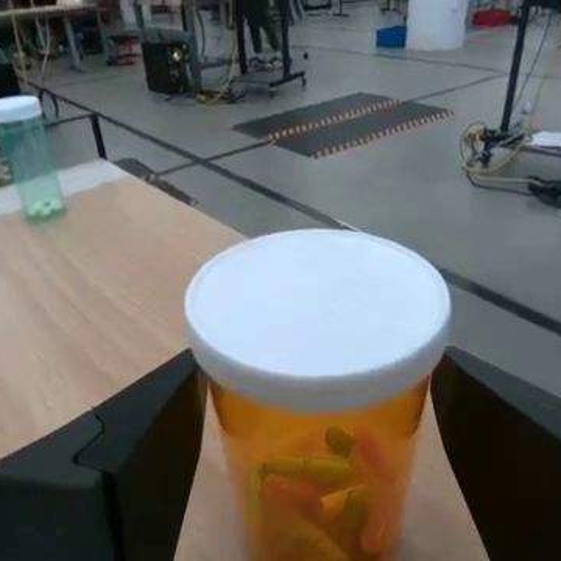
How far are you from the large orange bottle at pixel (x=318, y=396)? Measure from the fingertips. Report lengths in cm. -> 2.9
